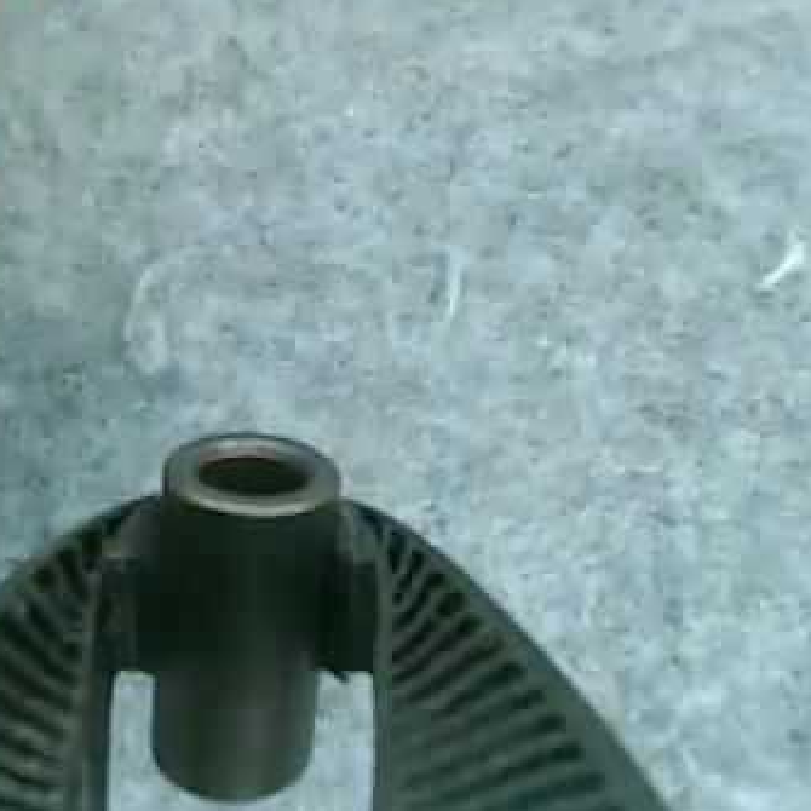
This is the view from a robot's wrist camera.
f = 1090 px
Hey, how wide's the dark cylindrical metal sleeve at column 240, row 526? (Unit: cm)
2 cm

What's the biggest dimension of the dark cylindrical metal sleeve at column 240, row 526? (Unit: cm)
4 cm

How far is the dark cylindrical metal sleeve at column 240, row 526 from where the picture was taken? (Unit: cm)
11 cm

